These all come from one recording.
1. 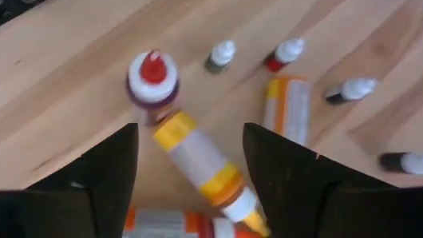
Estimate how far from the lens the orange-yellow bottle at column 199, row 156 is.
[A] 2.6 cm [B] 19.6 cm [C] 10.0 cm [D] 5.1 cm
B
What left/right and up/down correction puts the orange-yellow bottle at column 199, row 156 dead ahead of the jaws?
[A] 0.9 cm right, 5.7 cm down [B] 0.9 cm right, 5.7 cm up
A
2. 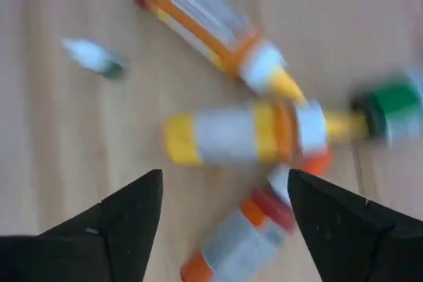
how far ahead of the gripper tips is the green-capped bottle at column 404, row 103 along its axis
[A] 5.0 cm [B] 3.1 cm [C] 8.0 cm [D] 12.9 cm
B
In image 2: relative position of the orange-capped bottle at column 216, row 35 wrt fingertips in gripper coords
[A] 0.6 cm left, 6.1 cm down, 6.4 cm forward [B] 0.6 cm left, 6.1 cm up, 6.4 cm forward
B
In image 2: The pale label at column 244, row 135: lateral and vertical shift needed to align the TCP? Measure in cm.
0.9 cm right, 0.8 cm up
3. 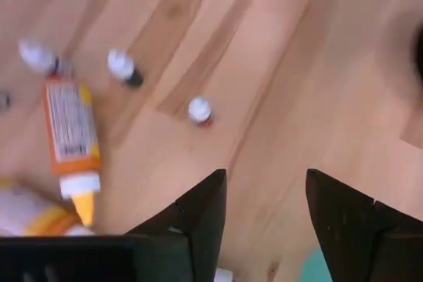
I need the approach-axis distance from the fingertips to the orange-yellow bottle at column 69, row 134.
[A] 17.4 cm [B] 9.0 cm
B
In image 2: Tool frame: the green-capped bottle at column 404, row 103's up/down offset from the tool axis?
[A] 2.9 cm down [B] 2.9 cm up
B
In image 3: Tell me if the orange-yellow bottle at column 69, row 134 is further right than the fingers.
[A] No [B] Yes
A
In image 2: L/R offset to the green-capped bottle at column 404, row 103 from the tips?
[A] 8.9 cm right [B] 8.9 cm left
A
